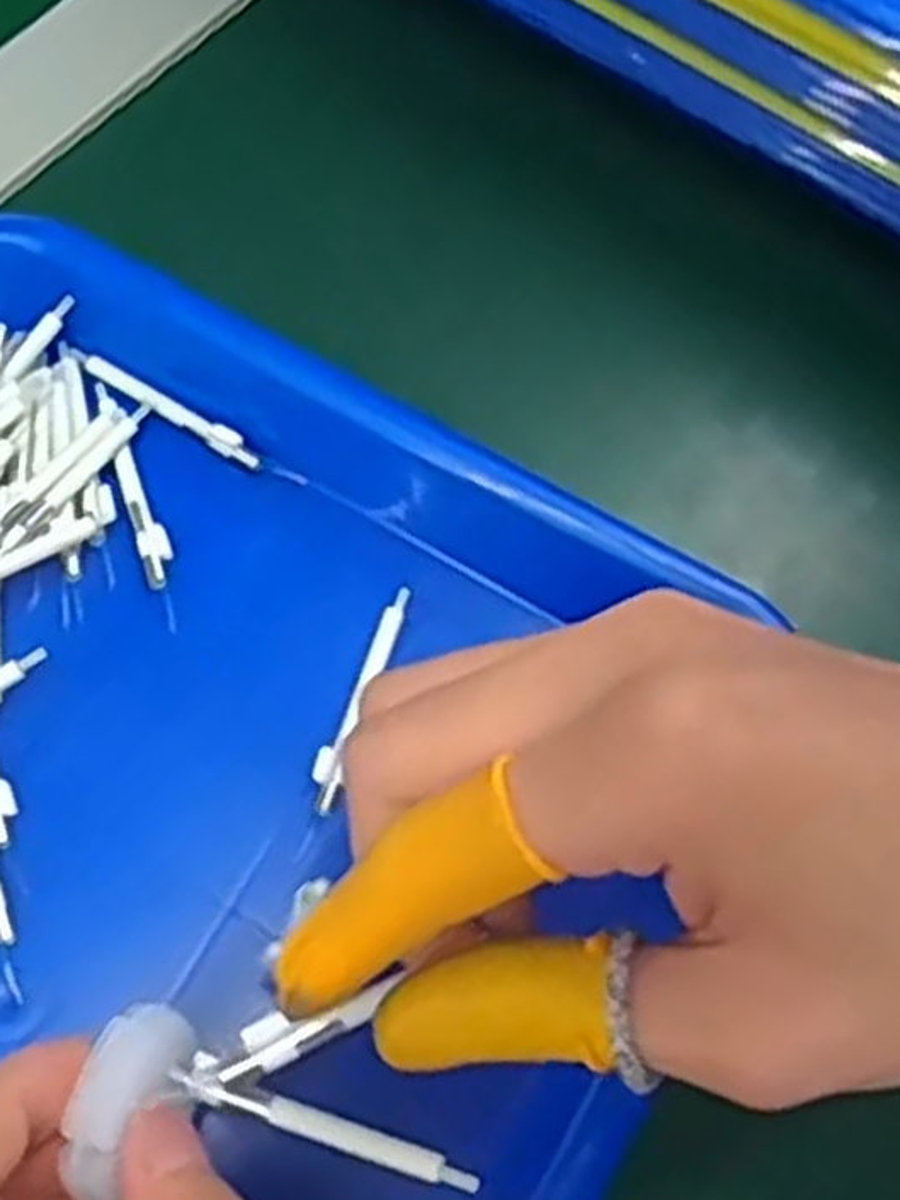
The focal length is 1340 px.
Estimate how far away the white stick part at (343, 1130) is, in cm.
23.0
